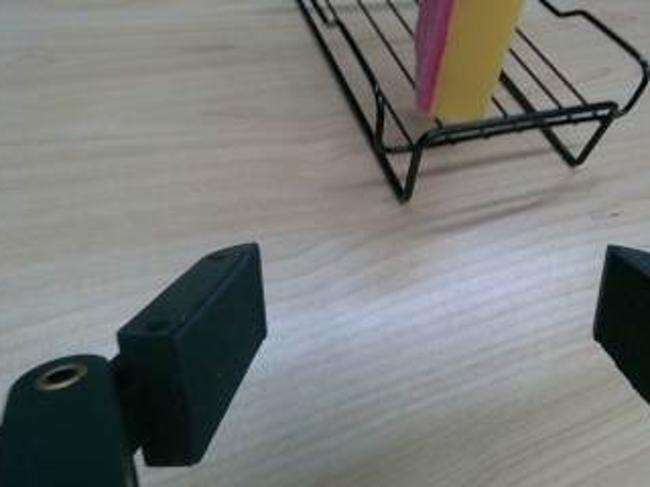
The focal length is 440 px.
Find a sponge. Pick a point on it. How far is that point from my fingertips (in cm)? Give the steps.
Where the fingertips would meet: at (425, 273), depth ≈ 11.4 cm
Sponge: at (464, 29), depth ≈ 16.4 cm
Forward = object depth - fingertip depth = 16.4 - 11.4 = 5.0 cm
Right of the fingertips ≈ 1.9 cm
Down from the fingertips ≈ -8.7 cm
Total distance = √(forward² + right² + down²) = √(5.0² + 1.9² + (-8.7)²) = 10.2 cm
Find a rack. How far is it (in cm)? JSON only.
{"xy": [388, 138], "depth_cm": 23.7}
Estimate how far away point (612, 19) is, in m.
0.36
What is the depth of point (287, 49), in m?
0.27
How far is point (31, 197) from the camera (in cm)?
18.3
